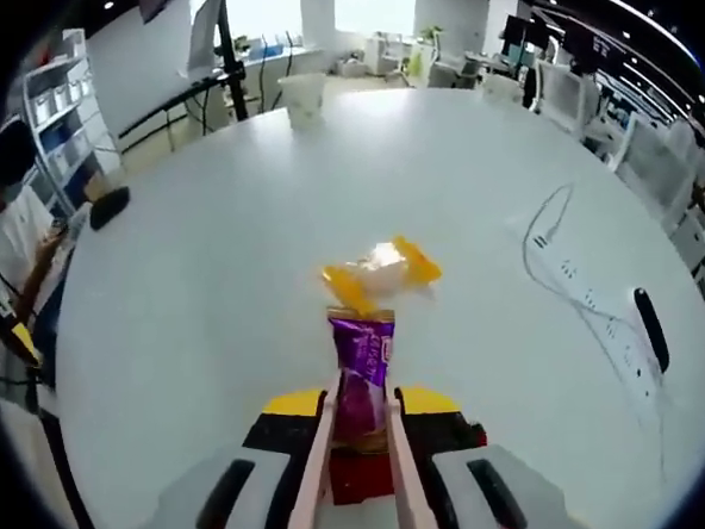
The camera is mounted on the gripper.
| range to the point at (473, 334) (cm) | 16.2 |
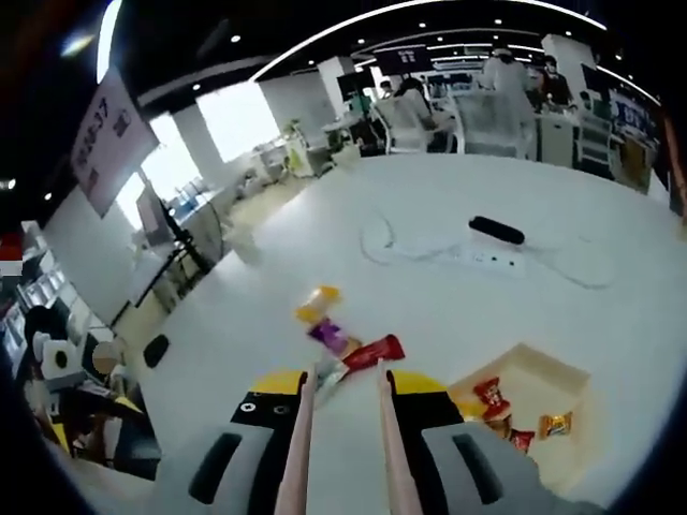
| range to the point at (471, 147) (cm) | 125.3 |
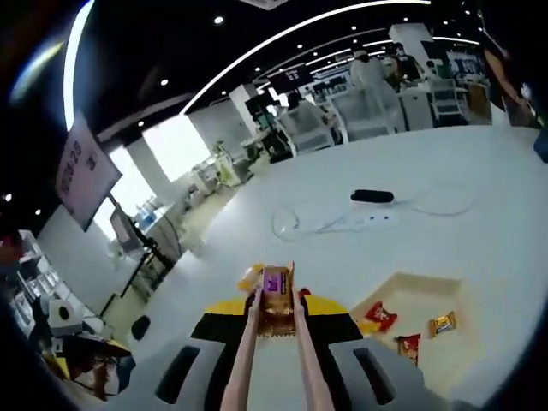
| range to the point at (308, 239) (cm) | 42.7 |
